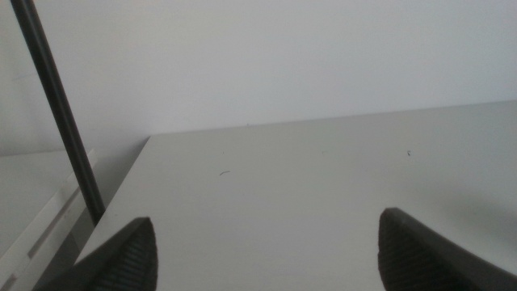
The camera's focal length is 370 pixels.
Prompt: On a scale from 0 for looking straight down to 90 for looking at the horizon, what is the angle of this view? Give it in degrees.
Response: about 64°

